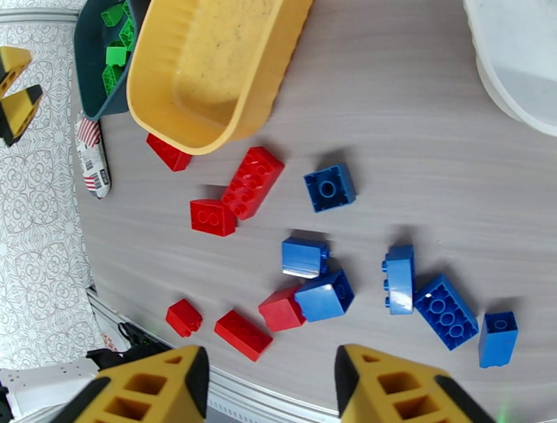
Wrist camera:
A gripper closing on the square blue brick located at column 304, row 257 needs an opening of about 4.1 cm.
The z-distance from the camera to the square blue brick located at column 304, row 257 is 25.8 cm.
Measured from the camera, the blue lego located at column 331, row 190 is 23.2 cm away.
